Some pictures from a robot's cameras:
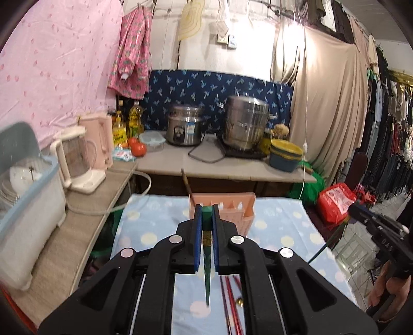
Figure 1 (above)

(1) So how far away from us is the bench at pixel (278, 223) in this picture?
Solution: 52.8 cm
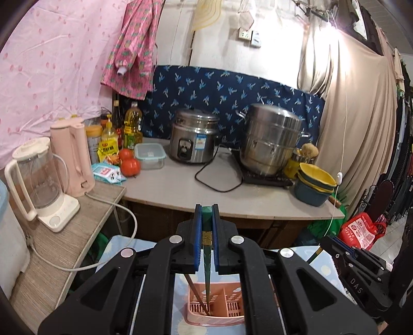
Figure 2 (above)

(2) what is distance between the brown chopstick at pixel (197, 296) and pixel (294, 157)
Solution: 87.3 cm
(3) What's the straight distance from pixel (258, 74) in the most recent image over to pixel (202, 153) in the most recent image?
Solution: 70.3 cm
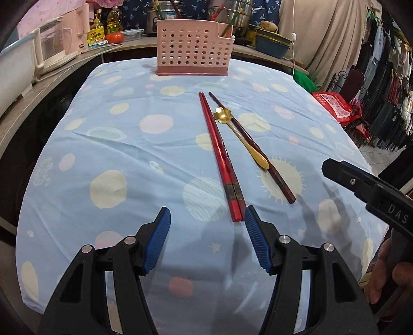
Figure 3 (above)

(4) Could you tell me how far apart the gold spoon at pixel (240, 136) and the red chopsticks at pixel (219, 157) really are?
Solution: 5.4 cm
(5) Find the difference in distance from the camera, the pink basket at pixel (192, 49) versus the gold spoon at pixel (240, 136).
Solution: 7.8 cm
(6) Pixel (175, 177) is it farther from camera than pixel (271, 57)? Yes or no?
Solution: no
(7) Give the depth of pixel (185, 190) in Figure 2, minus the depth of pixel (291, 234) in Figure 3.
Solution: 47.8 cm
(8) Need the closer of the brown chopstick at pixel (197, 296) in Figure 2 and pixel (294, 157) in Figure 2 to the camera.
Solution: the brown chopstick at pixel (197, 296) in Figure 2
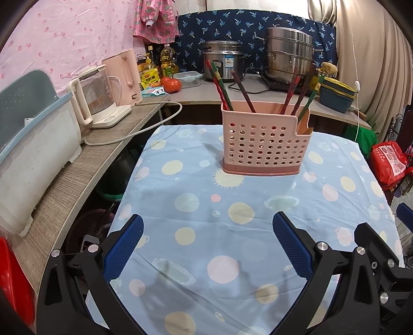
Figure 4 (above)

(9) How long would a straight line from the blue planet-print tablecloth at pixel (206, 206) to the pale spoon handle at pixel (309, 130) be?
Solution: 25.7 cm
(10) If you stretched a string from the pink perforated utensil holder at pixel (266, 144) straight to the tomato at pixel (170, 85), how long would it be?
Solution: 62.1 cm
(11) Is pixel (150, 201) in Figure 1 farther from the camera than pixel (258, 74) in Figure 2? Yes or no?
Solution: no
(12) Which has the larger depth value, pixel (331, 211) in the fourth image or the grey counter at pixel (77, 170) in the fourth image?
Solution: the grey counter at pixel (77, 170) in the fourth image
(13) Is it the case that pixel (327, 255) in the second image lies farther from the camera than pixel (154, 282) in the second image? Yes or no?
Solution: yes
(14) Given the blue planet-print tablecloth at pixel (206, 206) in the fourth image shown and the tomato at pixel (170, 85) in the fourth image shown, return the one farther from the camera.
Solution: the tomato
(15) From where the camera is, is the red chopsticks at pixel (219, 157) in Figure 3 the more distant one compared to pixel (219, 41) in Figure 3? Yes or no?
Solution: no
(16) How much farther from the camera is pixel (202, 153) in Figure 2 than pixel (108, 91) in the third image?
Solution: 52.1 cm
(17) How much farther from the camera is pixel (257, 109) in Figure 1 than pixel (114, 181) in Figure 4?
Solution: 29.2 cm
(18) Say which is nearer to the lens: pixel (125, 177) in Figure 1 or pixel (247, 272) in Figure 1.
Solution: pixel (247, 272) in Figure 1
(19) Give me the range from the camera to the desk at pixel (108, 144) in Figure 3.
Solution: 17.6 cm
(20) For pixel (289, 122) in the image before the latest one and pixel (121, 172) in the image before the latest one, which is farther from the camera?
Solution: pixel (289, 122) in the image before the latest one
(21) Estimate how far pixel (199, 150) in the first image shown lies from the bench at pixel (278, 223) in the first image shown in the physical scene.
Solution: 65.0 cm
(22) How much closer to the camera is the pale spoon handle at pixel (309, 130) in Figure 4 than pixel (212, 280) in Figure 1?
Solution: 6.0 cm
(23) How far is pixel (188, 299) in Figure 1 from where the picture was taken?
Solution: 27.5 cm
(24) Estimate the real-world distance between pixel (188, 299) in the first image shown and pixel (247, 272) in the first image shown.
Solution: 35.1 cm
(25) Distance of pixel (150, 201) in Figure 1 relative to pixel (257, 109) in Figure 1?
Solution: 72.6 cm
